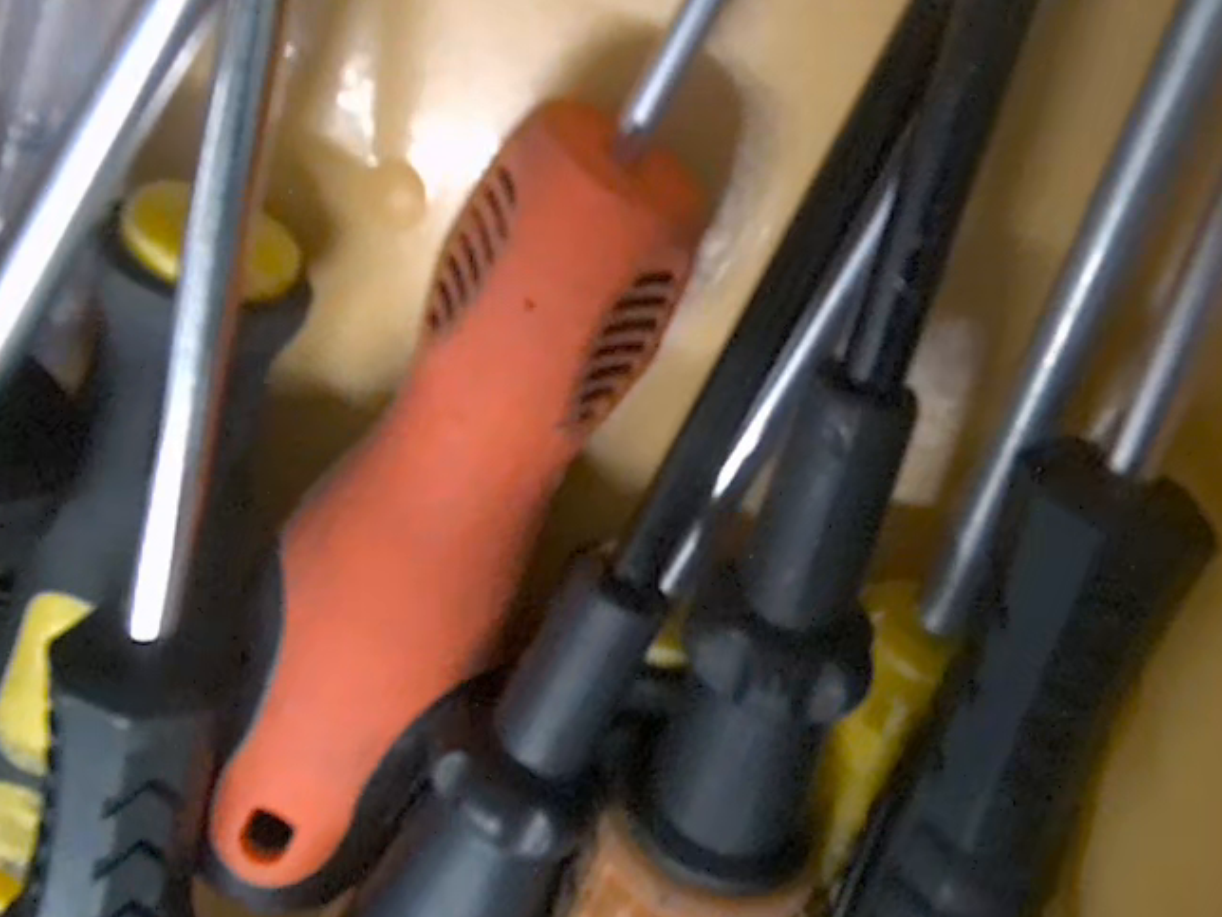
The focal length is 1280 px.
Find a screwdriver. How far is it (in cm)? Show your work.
Pixel: (566, 259)
Endpoints: (517, 126), (703, 225)
Size in pixels = sqrt((703 - 517)**2 + (225 - 126)**2) = 211 px
Real size ~ 1.7 cm
Distance from the camera = focal length * real size / size in pixels = 1280 * 1.7 / 211 = 10.3 cm
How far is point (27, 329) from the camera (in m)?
0.101
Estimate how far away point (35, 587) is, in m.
0.115
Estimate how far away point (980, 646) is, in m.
0.106
